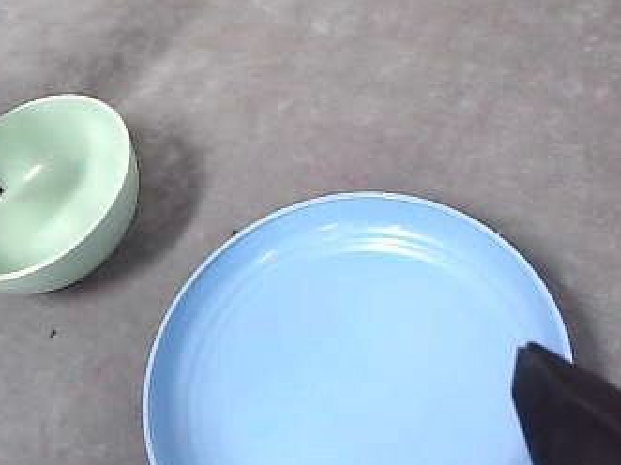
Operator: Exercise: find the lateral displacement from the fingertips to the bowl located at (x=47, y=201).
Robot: The left/right gap between the gripper fingers and the bowl located at (x=47, y=201) measures 10.2 centimeters to the left.
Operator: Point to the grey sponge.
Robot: The camera can't see the grey sponge from here.
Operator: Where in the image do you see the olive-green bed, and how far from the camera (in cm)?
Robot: I can't tell, because I don't see any olive-green bed.
